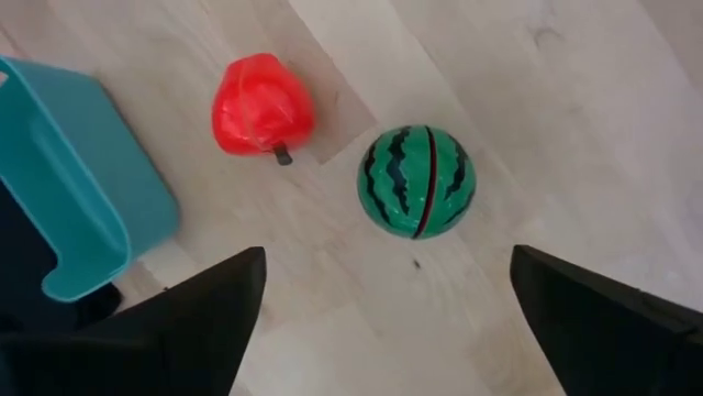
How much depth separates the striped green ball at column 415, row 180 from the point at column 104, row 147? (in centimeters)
6.7 cm farther.
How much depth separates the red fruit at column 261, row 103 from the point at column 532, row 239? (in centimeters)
3.1 cm farther.
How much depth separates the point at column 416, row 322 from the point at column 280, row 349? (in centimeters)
3.8 cm farther.
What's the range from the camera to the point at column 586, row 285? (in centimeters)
I'd say 7.6 cm.
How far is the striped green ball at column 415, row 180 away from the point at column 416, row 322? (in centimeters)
My estimate is 12.9 cm.
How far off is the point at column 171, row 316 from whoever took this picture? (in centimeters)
Approximately 6.3 cm.
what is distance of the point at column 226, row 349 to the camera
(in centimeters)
About 8.1 cm from the camera.
